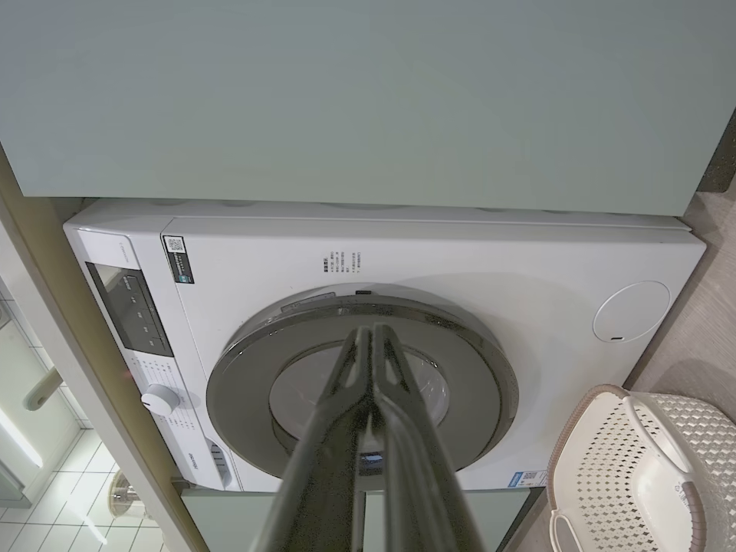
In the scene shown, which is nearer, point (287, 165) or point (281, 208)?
point (287, 165)

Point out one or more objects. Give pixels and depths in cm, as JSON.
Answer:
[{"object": "door", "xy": [240, 399], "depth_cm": 57.9}, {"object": "basket", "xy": [722, 461], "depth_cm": 39.0}]

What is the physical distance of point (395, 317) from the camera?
1.528 feet

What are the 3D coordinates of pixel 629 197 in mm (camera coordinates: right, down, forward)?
(312, -93, 440)

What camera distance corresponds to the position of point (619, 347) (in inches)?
22.62

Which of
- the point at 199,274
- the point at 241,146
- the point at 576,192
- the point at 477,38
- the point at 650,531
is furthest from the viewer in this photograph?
the point at 650,531

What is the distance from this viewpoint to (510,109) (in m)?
0.383

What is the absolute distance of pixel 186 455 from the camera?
0.730 metres

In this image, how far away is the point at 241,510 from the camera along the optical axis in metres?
0.829

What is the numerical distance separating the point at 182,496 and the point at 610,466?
839mm

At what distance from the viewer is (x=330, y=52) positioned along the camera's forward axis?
1.147ft

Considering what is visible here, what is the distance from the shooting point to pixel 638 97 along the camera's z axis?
0.381m

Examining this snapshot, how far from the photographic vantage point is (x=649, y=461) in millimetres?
581

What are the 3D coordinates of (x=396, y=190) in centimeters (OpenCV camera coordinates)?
(3.3, -9.6, 42.5)

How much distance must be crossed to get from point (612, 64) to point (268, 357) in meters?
0.529

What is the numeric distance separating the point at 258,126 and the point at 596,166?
14.70 inches

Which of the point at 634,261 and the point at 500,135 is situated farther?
the point at 634,261

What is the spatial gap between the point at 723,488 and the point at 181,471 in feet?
2.857
